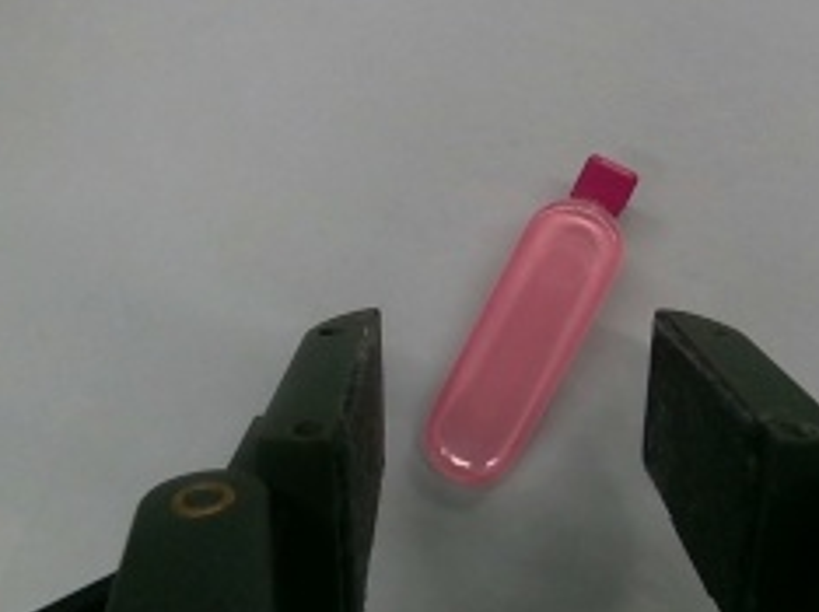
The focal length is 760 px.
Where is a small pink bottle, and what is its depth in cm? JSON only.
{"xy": [526, 340], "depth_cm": 11.5}
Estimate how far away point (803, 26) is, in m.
0.121
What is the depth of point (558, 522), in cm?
11.7
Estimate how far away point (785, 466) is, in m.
0.069
